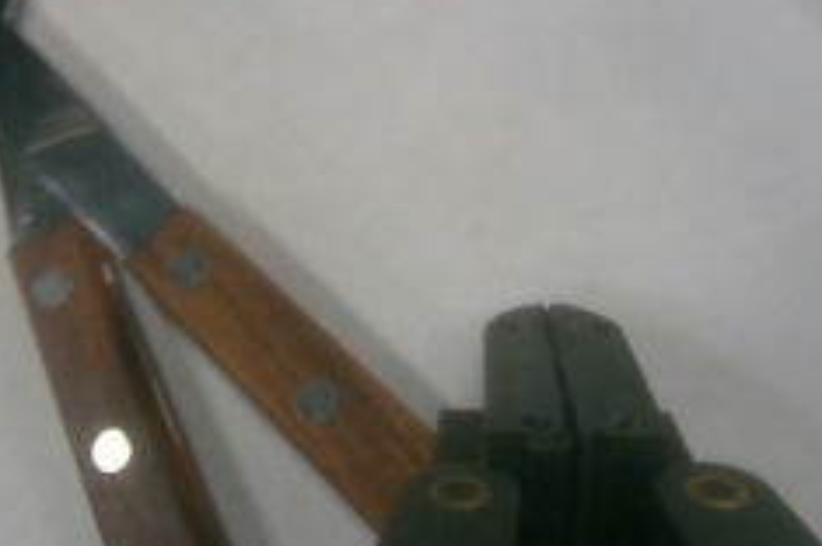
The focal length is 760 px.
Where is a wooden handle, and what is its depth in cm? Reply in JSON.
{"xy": [162, 533], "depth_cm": 8.8}
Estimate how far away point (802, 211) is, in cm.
11.3
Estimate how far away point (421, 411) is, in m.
0.112
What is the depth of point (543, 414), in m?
0.077
